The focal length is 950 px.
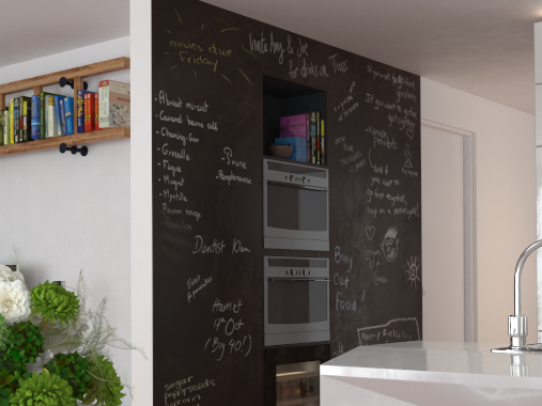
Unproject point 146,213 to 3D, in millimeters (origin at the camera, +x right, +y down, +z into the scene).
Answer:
(-562, 47, 4291)

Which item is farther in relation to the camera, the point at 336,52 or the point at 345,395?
the point at 336,52

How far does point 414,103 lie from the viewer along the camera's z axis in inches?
244

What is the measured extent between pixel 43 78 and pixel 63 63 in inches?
7.5

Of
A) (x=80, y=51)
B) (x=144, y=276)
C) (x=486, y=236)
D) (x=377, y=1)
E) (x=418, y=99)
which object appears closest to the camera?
(x=144, y=276)

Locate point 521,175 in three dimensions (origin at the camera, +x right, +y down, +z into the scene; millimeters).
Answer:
(1959, -209, 7512)

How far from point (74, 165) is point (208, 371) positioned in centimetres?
162

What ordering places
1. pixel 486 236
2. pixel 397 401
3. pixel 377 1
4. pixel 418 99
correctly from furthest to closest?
pixel 486 236, pixel 418 99, pixel 377 1, pixel 397 401

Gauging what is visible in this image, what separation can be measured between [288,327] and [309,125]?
3.75ft

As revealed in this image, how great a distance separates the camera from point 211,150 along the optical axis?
4605 mm

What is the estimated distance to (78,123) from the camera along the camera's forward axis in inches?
204

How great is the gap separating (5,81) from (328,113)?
203 cm

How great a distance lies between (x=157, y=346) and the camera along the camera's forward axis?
423 cm

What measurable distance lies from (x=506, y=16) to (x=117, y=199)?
2258 mm

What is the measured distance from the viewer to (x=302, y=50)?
17.2ft

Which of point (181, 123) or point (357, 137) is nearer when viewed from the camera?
point (181, 123)

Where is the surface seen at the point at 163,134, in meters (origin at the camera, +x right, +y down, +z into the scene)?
(-0.49, -0.31, 4.35)

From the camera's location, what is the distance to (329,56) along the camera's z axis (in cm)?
546

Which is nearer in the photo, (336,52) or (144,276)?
(144,276)

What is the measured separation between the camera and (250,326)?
476 cm

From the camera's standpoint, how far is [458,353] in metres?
3.32

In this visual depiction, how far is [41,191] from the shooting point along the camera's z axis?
561cm

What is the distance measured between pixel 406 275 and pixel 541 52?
1.78 m
